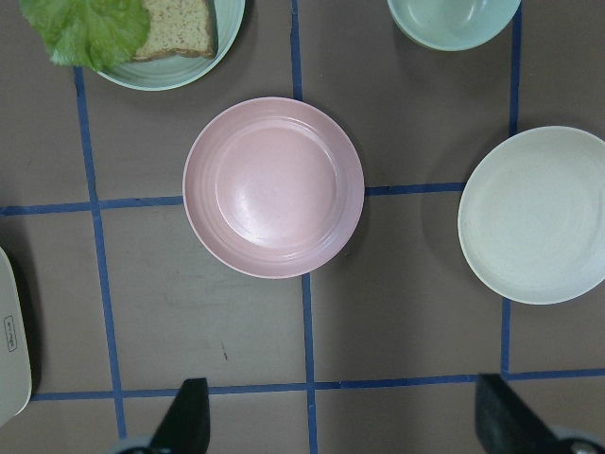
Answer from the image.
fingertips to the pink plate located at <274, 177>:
36.8 centimeters
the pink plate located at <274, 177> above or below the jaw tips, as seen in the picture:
above
